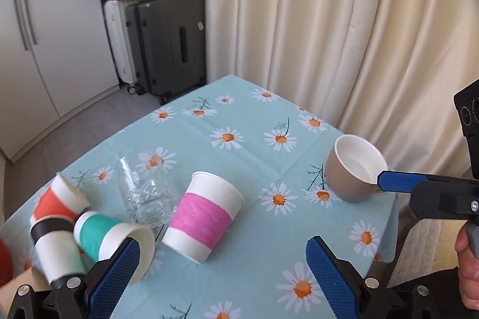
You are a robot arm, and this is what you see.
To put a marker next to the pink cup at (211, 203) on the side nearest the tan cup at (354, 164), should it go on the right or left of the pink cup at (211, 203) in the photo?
right
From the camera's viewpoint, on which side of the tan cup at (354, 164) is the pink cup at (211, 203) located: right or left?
left
